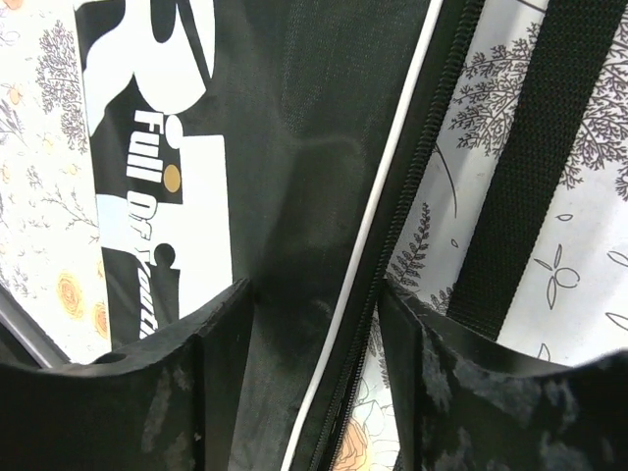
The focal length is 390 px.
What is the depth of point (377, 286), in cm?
13.1
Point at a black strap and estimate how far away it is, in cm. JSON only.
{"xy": [579, 28], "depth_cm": 10.9}
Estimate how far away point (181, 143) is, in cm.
15.9
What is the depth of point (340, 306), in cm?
13.4
